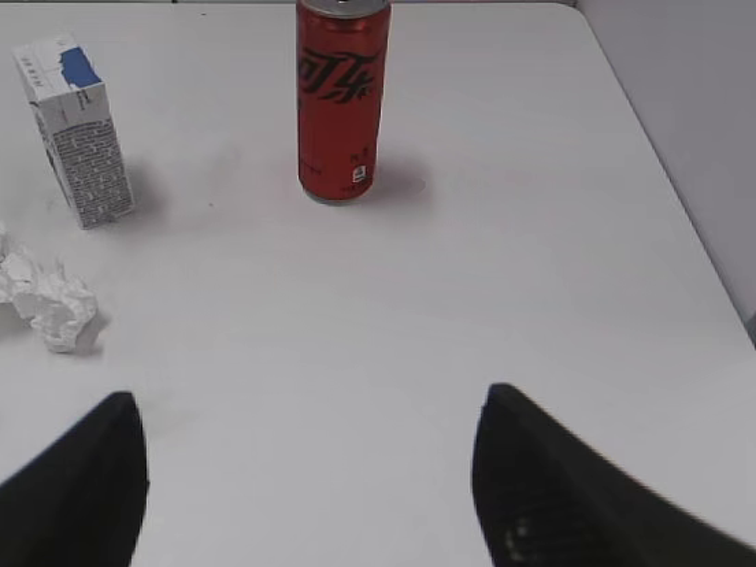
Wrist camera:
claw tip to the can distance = 326 millimetres
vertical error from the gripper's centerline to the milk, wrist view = Up by 1 millimetre
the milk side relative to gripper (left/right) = Left
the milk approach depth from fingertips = 315 millimetres
